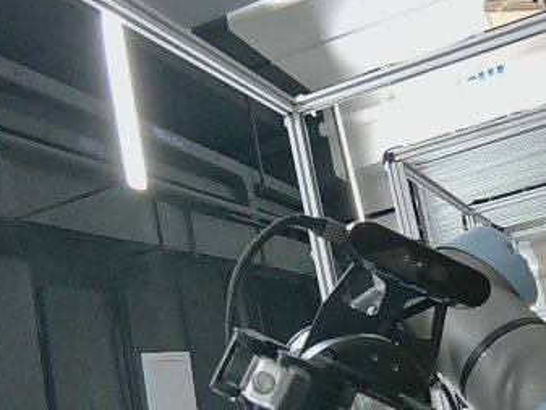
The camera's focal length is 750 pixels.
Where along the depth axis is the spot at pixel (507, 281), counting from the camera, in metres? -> I'd say 0.522 metres.
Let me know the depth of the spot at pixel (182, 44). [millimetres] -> 1232 millimetres.
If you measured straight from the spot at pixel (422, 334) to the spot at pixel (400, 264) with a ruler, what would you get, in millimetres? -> That's roughly 54 millimetres.
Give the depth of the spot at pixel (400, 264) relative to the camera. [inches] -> Somewhere near 17.1 inches.
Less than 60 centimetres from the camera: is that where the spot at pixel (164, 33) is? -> No.
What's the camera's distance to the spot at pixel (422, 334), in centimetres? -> About 45.8 centimetres from the camera.
